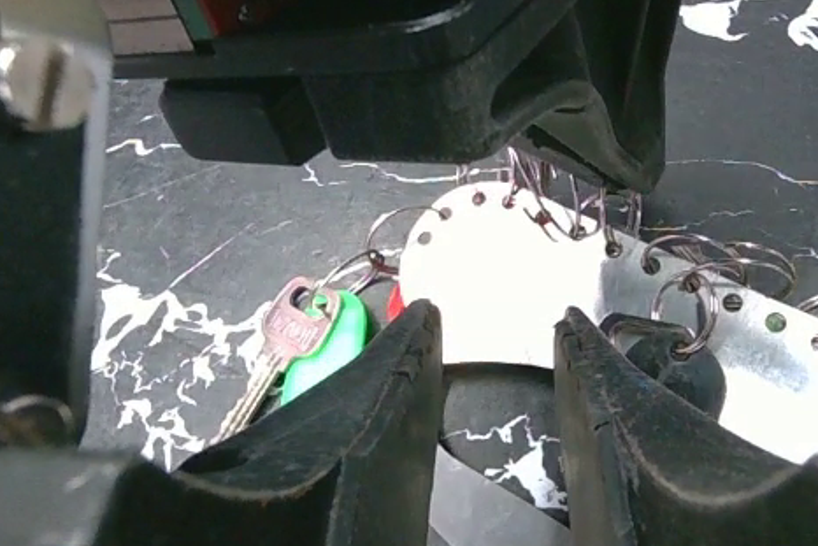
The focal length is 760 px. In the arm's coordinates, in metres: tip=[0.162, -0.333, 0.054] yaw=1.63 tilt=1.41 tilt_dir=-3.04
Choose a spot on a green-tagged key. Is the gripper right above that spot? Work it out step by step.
Green-tagged key: at (350, 304)
Where the gripper would land: (497, 315)
Gap right in the picture ≈ -0.051 m
Gap up in the picture ≈ 0.024 m
Picture right, in the arm's axes = (cos(yaw), sin(yaw)) = (cos(1.63), sin(1.63)) = (-0.059, 0.998)
Picture up, in the arm's axes = (-sin(yaw), cos(yaw)) = (-0.998, -0.059)
Move = gap right × picture right + gap up × picture up = -0.051 × (-0.059, 0.998) + 0.024 × (-0.998, -0.059) = (-0.021, -0.052) m
Target = tip + move = (0.162, -0.333) + (-0.021, -0.052) = (0.141, -0.385) m
Distance to move = √((-0.021)² + (-0.052)²) = 0.056 m
Lined up (within 0.02 m)? 0.056 ≥ 0.02, so no
